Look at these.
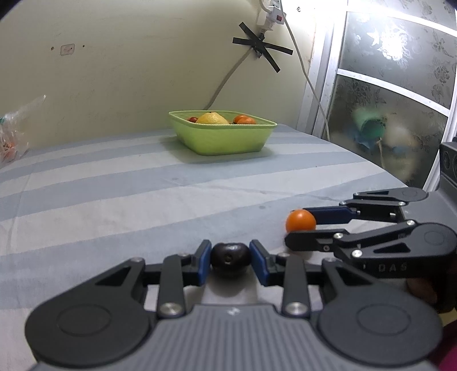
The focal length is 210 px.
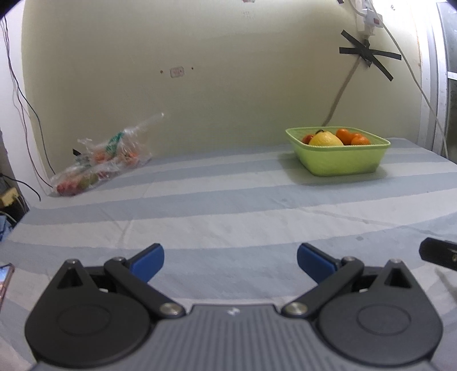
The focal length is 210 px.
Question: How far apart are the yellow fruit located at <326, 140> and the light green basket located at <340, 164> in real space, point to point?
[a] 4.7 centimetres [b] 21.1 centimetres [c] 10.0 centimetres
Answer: a

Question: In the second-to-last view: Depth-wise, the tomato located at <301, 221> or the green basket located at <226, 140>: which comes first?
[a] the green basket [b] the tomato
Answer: b

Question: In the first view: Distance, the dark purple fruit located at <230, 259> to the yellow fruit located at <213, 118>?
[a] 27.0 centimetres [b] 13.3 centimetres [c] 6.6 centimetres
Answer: a

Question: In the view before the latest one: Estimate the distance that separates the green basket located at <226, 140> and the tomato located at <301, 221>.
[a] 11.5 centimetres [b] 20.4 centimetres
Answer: b

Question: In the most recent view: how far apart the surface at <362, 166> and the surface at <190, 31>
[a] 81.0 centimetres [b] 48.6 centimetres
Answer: b

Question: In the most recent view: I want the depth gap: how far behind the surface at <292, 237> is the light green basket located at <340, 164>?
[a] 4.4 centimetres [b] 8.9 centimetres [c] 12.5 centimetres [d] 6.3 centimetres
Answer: b

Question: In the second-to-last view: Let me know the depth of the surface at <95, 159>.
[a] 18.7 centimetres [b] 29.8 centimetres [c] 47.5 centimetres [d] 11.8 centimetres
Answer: b

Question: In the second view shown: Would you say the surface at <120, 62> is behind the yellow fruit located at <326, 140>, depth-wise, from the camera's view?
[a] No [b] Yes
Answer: b

